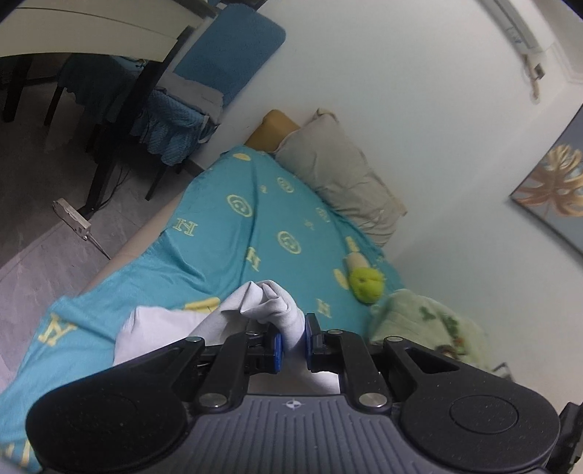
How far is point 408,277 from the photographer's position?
1434 millimetres

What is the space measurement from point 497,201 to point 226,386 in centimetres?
156.5

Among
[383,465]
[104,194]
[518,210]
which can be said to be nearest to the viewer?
[383,465]

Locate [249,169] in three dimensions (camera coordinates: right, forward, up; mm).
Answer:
(-141, 888, 227)

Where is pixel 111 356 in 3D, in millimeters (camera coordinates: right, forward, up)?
(-201, 233, -128)

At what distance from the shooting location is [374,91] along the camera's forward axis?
1171 mm

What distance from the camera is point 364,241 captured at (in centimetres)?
120.2

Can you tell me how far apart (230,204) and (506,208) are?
1.303m

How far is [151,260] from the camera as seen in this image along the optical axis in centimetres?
37.3

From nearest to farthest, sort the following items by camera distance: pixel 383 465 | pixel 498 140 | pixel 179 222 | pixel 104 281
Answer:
pixel 383 465 < pixel 104 281 < pixel 179 222 < pixel 498 140

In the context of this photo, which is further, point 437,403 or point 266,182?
point 266,182

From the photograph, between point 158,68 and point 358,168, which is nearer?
point 158,68

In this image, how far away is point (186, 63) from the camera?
41.89 inches

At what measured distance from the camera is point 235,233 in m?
0.567

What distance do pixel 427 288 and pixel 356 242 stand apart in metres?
0.500

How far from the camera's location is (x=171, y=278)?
0.369m

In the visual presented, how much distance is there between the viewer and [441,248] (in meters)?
1.339

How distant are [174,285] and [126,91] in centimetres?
88.5

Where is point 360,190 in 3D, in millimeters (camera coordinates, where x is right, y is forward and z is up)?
(312, 1196, 210)

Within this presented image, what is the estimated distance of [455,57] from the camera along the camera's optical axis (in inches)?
40.27

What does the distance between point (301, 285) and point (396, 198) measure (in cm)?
95.3

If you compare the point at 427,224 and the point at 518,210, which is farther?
the point at 427,224

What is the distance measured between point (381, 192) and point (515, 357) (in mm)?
948
